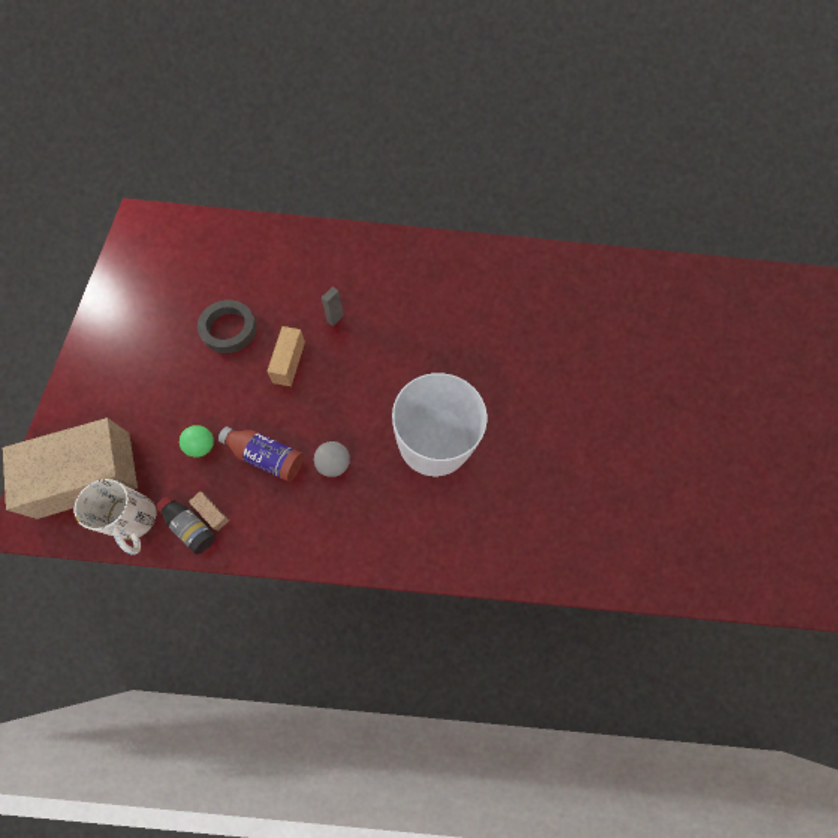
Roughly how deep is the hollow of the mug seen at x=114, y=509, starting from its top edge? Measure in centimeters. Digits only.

9.7

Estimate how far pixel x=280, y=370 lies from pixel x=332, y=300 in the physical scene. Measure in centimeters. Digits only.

17.0

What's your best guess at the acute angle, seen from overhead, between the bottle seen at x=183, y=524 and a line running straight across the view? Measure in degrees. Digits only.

41

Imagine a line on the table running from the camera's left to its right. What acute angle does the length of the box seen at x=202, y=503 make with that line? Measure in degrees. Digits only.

43

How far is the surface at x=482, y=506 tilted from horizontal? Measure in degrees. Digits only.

0

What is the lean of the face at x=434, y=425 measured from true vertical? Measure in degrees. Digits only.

90

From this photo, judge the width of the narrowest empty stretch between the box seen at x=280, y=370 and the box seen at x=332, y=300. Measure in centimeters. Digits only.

6.4

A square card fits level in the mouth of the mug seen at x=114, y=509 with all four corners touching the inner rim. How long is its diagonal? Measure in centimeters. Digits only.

7.5

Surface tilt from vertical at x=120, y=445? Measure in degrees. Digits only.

0

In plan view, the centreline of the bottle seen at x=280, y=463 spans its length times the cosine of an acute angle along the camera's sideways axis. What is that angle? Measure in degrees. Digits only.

24

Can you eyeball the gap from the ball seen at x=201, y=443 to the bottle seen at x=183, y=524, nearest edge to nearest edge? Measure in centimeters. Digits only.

7.5

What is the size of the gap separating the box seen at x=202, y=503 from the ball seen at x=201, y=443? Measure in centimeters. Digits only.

6.4

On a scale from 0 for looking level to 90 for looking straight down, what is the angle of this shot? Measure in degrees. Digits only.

68

